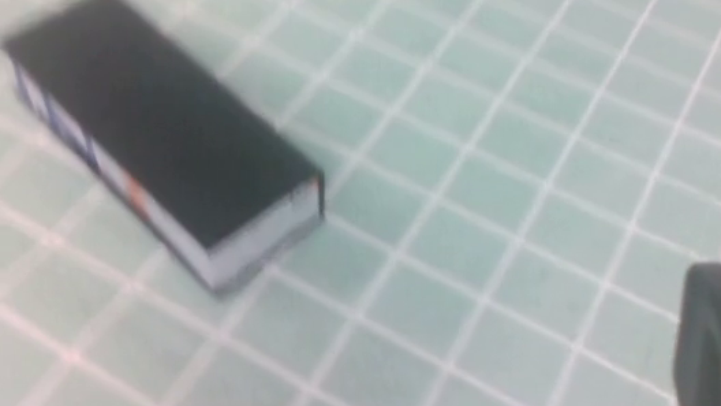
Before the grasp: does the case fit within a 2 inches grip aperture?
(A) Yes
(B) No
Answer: B
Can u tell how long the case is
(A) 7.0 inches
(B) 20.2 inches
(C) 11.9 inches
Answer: A
